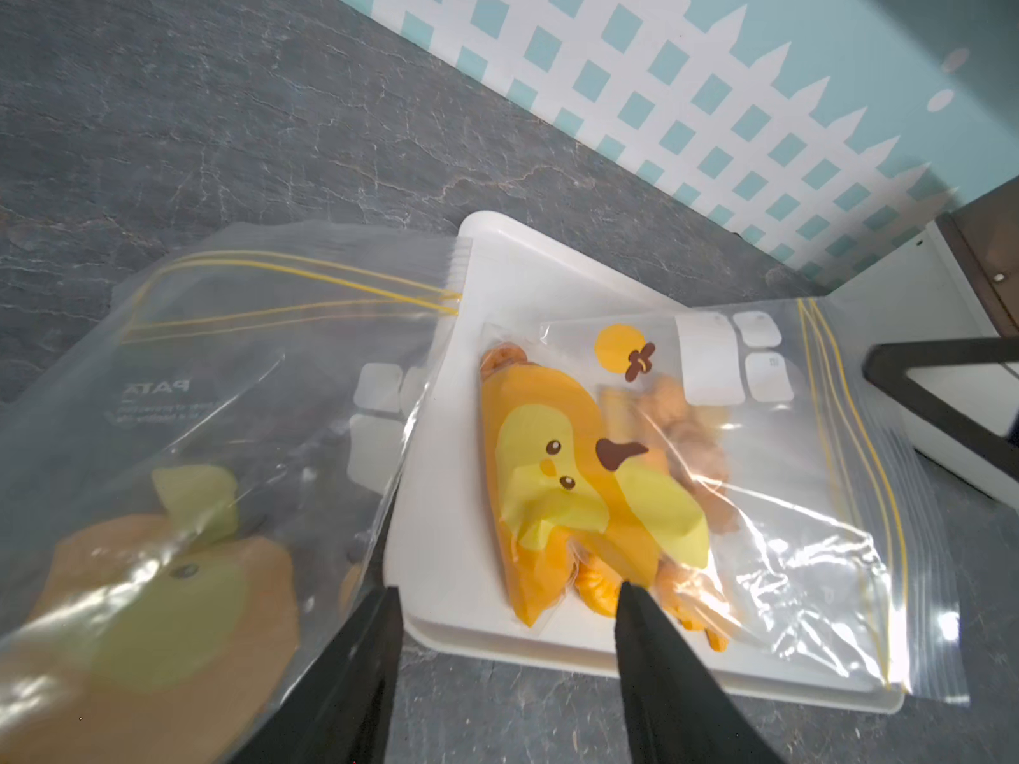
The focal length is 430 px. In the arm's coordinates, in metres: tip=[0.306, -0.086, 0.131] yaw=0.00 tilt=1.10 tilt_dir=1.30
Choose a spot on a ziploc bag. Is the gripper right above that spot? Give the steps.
Ziploc bag: at (632, 425)
Going straight down, the gripper lands at: (379, 634)
Error right in the image ≈ 0.092 m
Error up in the image ≈ 0.080 m
Image right, in the arm's axes = (cos(yaw), sin(yaw)) = (cos(0.00), sin(0.00)) = (1.000, 0.000)
Image up, in the arm's axes = (-sin(yaw), cos(yaw)) = (0.000, 1.000)
Move = error right × image right + error up × image up = 0.092 × (1.000, 0.000) + 0.080 × (0.000, 1.000) = (0.092, 0.080) m
Goal = tip + move = (0.306, -0.086) + (0.092, 0.080) = (0.398, -0.006) m
Length of the move = √(0.092² + 0.080²) = 0.122 m
Lined up (within 0.02 m)? 0.122 ≥ 0.02, so no
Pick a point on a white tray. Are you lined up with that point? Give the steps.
White tray: at (530, 282)
Going straight down, the gripper lands at: (379, 634)
Error right in the image ≈ 0.080 m
Error up in the image ≈ 0.218 m
Image right, in the arm's axes = (cos(yaw), sin(yaw)) = (cos(0.00), sin(0.00)) = (1.000, 0.000)
Image up, in the arm's axes = (-sin(yaw), cos(yaw)) = (0.000, 1.000)
Move = error right × image right + error up × image up = 0.080 × (1.000, 0.000) + 0.218 × (0.000, 1.000) = (0.080, 0.218) m
Goal = tip + move = (0.306, -0.086) + (0.080, 0.218) = (0.386, 0.132) m
Length of the move = √(0.080² + 0.218²) = 0.232 m
Lined up (within 0.02 m)? 0.232 ≥ 0.02, so no
